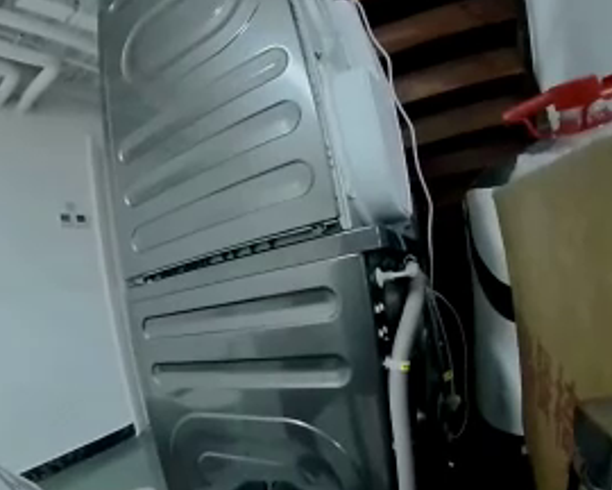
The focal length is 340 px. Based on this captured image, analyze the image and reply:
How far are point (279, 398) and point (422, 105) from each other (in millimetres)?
1711

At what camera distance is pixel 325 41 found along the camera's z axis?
0.528m

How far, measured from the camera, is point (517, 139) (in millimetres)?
1863

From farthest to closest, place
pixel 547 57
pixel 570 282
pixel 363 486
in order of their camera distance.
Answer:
pixel 547 57, pixel 363 486, pixel 570 282

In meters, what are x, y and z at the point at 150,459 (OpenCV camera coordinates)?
(-0.943, 1.292, 1.691)

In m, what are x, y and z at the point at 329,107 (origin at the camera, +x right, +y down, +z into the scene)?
(0.035, -0.194, 0.483)

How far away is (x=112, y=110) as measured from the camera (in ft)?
2.145

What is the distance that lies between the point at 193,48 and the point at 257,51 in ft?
0.452

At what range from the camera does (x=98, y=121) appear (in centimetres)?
224.2

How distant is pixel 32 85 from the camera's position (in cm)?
161.3

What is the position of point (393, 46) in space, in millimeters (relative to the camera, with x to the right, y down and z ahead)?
(402, -907, 1496)

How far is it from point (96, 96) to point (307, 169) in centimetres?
257.0

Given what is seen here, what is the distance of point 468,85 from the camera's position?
157.7cm

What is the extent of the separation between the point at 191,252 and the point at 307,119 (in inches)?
11.06

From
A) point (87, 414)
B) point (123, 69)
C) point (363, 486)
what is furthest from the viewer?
point (87, 414)

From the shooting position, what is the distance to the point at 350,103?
1.622 feet

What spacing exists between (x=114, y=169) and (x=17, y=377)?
5.375ft

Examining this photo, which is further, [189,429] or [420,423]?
[189,429]

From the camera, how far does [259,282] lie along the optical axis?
498 millimetres

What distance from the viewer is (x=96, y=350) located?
1848 millimetres

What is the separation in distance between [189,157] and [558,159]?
507 millimetres

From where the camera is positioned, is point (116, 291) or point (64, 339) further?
point (116, 291)

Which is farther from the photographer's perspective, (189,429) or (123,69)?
(123,69)
